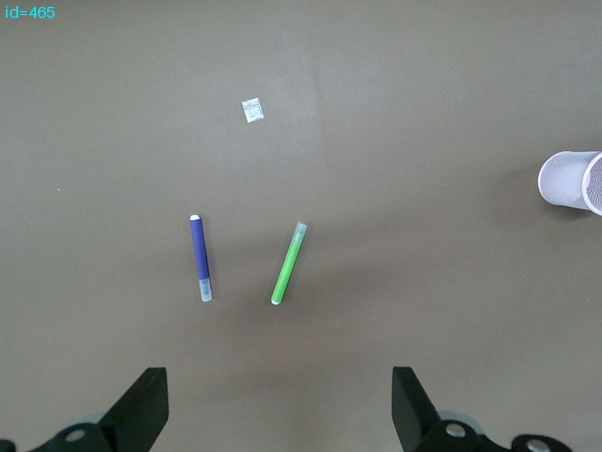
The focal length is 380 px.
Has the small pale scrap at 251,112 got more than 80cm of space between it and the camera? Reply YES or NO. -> NO
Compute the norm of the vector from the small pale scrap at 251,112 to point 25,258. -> 40.1cm
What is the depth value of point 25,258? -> 56.5cm
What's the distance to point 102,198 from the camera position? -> 55.4cm
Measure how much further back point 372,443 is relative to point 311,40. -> 11.8cm
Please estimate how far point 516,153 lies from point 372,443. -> 52.8cm
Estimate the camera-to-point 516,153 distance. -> 56.4cm
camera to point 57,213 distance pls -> 55.5cm
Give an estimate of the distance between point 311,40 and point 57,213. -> 44.1cm
